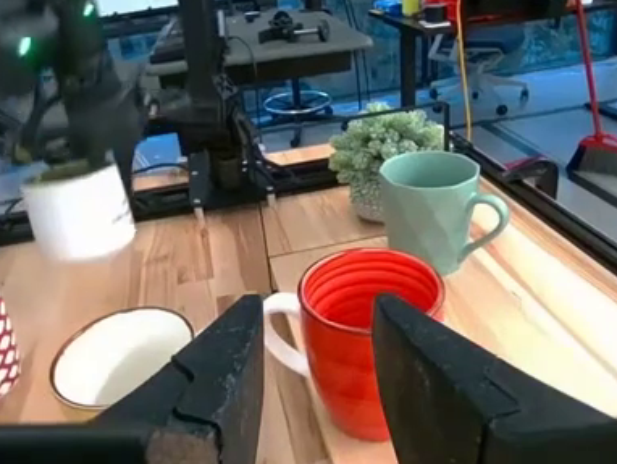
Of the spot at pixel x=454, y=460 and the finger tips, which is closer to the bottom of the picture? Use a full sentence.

The spot at pixel x=454, y=460 is closer to the bottom edge than the finger tips.

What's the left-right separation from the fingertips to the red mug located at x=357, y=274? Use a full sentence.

The off-center distance of the red mug located at x=357, y=274 from the gripper centerline is 4.6 cm right.

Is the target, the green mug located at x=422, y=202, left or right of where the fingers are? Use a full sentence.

From the hand's current position, the green mug located at x=422, y=202 is to the right.

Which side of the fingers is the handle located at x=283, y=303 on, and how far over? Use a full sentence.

The lateral shift required before the jaws line up with the handle located at x=283, y=303 is 0.4 cm left.

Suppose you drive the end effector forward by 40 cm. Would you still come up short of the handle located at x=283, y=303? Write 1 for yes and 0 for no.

0

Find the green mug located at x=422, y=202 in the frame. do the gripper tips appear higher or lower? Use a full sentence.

In the frame, the gripper tips appear lower than the green mug located at x=422, y=202.

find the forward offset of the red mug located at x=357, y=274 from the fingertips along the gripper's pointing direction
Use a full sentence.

To be level with the red mug located at x=357, y=274, the gripper must still advance 22.2 cm.

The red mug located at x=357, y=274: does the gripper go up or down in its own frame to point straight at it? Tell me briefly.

The gripper should go down.

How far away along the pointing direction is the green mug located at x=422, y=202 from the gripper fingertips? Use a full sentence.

The axial distance from the jaws to the green mug located at x=422, y=202 is 33.0 cm.

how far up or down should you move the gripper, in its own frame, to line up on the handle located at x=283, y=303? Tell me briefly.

It's 10.9 cm down in the gripper's frame.

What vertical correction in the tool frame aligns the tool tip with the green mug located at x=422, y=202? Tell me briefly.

Go 8.3 cm down.

